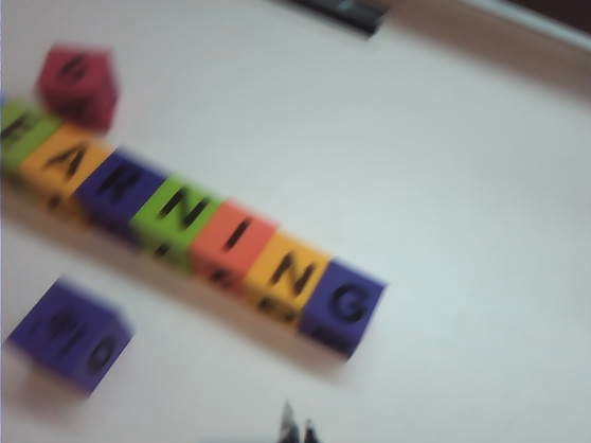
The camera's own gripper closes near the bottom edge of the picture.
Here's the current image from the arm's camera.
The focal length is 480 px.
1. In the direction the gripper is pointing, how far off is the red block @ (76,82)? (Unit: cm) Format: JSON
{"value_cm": 37.6}
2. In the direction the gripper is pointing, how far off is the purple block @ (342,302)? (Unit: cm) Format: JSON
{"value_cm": 23.6}
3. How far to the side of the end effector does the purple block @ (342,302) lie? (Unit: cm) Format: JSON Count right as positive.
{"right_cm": 0.2}
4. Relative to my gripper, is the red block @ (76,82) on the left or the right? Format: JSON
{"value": "left"}
